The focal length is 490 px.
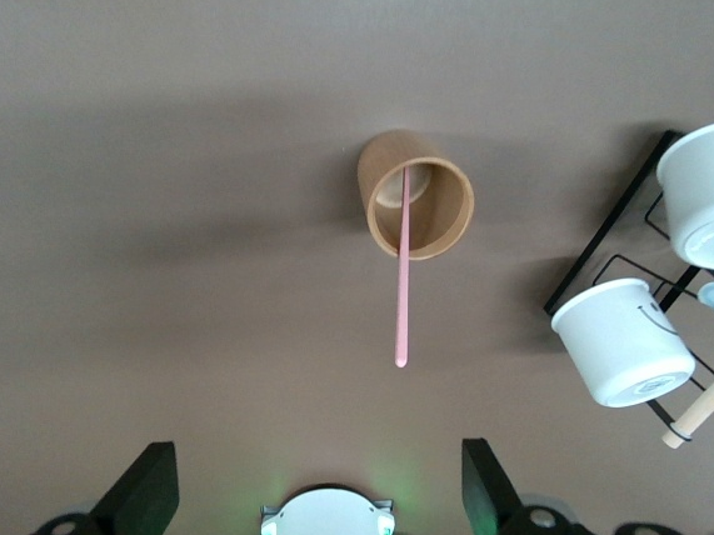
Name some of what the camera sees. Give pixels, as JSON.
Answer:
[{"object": "holder", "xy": [415, 194]}, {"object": "chopstick", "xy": [400, 295]}]

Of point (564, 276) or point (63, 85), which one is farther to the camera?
point (564, 276)

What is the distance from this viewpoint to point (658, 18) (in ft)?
1.40

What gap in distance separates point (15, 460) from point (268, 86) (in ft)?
1.89

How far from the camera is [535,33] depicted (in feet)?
1.40

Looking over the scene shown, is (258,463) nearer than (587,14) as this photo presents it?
No

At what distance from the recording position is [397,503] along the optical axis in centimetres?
68.8

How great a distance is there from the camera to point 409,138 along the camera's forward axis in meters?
0.42

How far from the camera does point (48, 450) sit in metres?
0.61

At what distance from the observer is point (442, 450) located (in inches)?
25.51

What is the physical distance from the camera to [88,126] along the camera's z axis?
1.437 feet

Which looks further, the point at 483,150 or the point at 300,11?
the point at 483,150

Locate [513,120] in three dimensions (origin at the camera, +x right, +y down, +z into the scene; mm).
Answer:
(148, -140, 460)

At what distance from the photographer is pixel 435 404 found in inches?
24.09

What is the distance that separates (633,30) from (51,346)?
0.67 m

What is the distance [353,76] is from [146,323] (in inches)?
13.48

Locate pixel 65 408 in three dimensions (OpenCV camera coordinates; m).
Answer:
(-0.354, 0.171, 0.579)

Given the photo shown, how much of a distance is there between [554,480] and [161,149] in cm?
66.7
